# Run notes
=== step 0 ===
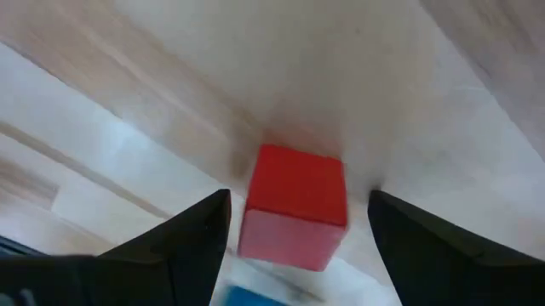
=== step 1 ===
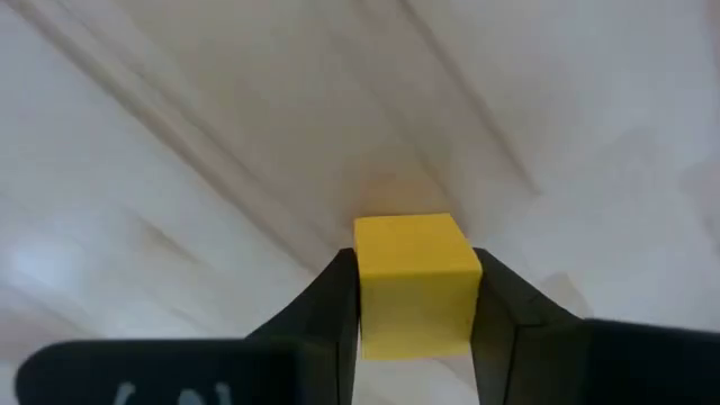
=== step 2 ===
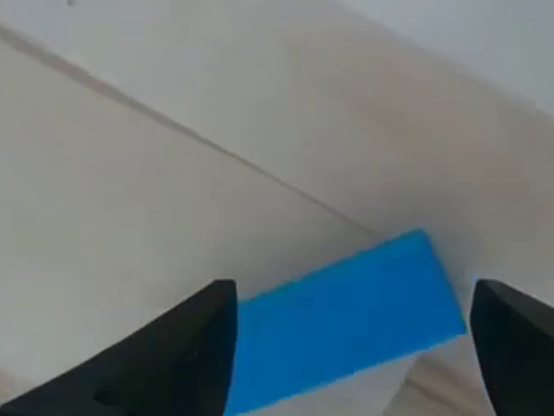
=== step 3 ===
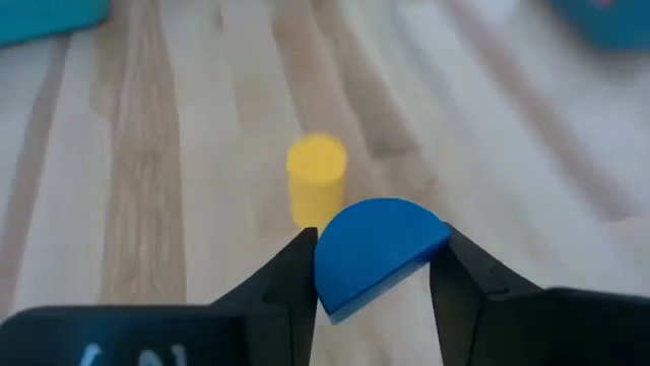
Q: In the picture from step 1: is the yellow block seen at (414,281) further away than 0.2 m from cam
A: no
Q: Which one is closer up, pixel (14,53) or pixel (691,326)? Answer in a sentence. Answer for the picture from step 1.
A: Out of pixel (14,53) and pixel (691,326), closest to the camera is pixel (14,53).
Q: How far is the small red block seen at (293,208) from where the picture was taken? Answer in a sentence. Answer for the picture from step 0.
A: In camera coordinates, the small red block seen at (293,208) has a depth of 0.087 m.
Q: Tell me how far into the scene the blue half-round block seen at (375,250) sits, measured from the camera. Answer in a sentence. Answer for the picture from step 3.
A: The depth of the blue half-round block seen at (375,250) is 0.085 m.
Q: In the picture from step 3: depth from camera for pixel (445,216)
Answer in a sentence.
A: Pixel (445,216) appears at a camera distance of 0.214 m.
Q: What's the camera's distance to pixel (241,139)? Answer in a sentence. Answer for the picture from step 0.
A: The z-distance from the camera to pixel (241,139) is 0.108 m.
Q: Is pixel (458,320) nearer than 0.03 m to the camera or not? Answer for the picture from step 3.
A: no
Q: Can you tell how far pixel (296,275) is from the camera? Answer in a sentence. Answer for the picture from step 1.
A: Pixel (296,275) is at a depth of 0.124 m.
